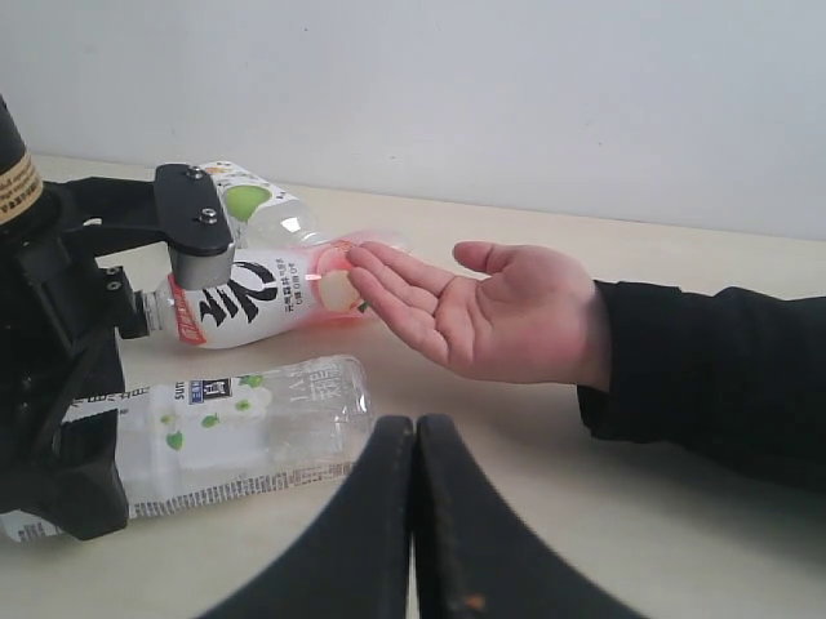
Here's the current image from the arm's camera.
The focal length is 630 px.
On which side, left or right, of the fingers is the bottle located at column 220, row 439?
a. right
b. left

b

How far does the hand have to reach forward to get level with the bottle located at column 220, row 439?
a. 171 mm
b. 83 mm
c. 41 mm
d. 20 mm

a

